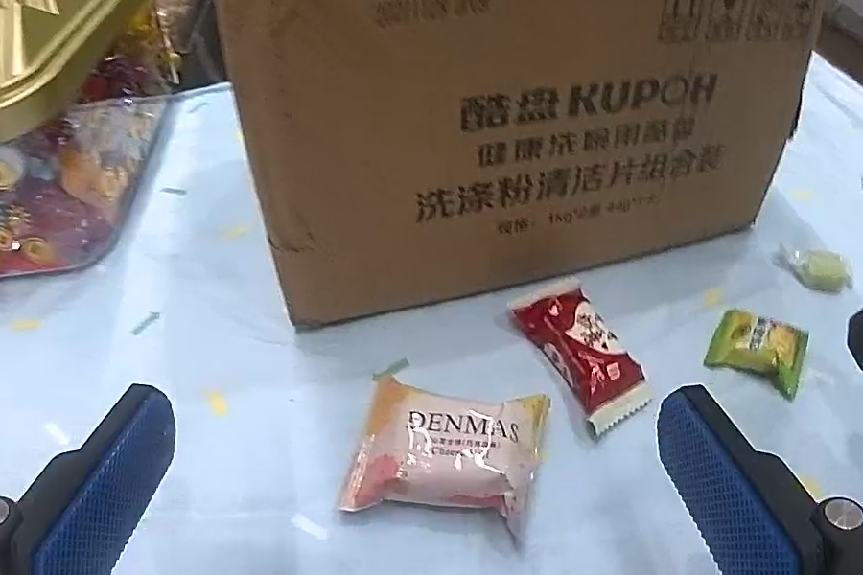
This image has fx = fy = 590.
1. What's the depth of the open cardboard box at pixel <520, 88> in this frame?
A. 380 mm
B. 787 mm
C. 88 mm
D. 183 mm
D
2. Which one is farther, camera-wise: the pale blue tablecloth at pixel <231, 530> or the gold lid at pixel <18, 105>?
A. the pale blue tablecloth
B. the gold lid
B
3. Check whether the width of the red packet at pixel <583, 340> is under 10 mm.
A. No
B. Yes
A
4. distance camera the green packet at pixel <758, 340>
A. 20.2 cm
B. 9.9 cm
A
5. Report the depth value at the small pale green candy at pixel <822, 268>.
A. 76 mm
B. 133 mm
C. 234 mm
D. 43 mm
C
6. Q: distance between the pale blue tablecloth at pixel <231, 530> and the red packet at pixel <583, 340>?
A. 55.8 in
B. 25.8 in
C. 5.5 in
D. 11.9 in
C
